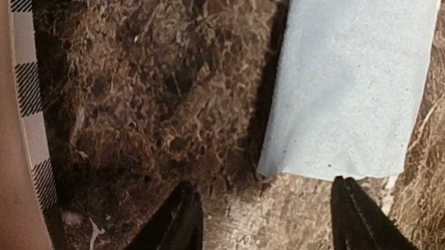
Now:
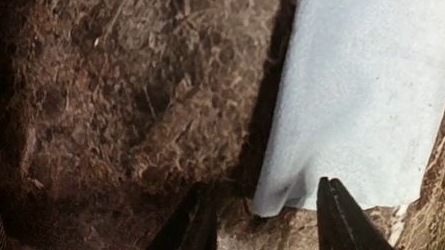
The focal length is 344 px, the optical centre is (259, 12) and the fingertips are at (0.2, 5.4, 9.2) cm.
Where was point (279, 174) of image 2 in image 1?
[279, 142]
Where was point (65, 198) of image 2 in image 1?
[105, 166]
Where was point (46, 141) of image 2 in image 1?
[93, 118]
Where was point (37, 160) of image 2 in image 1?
[84, 134]
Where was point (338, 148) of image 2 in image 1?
[328, 123]
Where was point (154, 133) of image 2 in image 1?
[180, 109]
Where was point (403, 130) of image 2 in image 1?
[385, 111]
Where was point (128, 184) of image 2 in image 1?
[158, 152]
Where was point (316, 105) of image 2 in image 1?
[306, 84]
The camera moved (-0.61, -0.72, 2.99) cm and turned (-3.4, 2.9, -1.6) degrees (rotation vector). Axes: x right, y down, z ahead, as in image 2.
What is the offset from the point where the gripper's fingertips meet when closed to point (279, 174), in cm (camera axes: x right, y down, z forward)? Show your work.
In image 1: (279, 142)
Lens distortion: too large to triangulate
Estimated depth ≈ 9.5 cm
Right of the camera ≈ 0.6 cm
Down from the camera ≈ 4.8 cm
From the fingertips = (right, down, depth) - fingertips = (0.6, 4.8, 9.5) - (0.2, 5.4, 9.2) = (0.4, -0.6, 0.3) cm
Between the fingers? yes
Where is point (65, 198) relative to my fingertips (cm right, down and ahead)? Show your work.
In image 1: (105, 166)
Lens distortion: too large to triangulate
Estimated depth ≈ 8.4 cm
Right of the camera ≈ -6.1 cm
Down from the camera ≈ 5.8 cm
From the fingertips = (right, down, depth) - fingertips = (-6.1, 5.8, 8.4) - (0.2, 5.4, 9.2) = (-6.3, 0.4, -0.8) cm
Between the fingers? no
